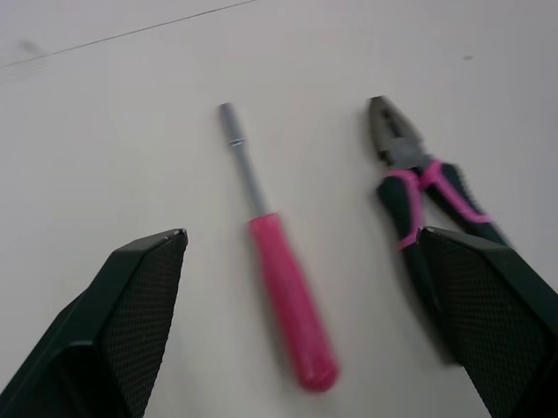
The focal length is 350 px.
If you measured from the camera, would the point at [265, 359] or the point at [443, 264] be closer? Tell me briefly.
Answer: The nearer one is the point at [443, 264].
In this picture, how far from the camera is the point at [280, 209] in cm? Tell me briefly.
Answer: Roughly 20.3 cm.
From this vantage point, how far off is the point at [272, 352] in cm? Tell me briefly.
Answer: Estimated at 16.6 cm.
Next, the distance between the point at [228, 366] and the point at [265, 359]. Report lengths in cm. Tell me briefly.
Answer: My estimate is 1.8 cm.
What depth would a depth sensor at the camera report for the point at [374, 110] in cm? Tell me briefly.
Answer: I'd say 21.6 cm.
